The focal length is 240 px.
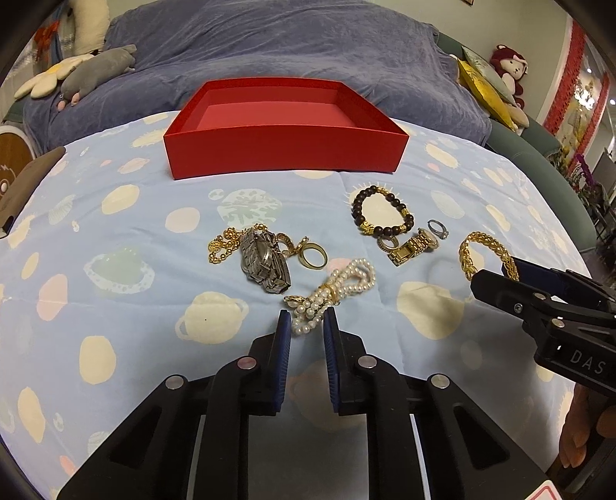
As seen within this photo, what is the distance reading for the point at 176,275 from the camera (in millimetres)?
141

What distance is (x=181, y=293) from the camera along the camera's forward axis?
13.5cm

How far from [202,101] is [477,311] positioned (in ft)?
1.444

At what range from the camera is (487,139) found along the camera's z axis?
2.820 ft

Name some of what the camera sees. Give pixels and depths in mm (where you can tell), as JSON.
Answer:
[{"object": "blue spotted cloth", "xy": [115, 270], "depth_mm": 134}, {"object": "silver watch", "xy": [264, 262], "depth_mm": 145}, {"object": "dark bead bracelet", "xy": [382, 210]}, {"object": "empty red box", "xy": [284, 135], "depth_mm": 192}, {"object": "pearl bracelet", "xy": [334, 294]}]

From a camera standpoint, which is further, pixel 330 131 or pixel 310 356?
pixel 330 131

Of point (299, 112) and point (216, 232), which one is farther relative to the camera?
point (299, 112)

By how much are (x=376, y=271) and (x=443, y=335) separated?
68mm

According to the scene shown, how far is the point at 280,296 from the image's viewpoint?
14.5cm

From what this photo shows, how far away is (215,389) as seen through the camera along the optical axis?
2.39 inches

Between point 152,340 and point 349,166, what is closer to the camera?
point 152,340

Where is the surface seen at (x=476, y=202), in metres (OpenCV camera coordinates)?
(0.225, -0.075, 0.258)

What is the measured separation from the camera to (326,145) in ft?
0.687

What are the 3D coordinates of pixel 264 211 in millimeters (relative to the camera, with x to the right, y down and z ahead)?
(-36, -38, 186)

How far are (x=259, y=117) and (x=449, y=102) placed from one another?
100.3 centimetres

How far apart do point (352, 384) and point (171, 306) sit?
0.383 feet

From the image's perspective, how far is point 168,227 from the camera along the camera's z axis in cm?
16.3

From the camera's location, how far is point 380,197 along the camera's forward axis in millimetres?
225
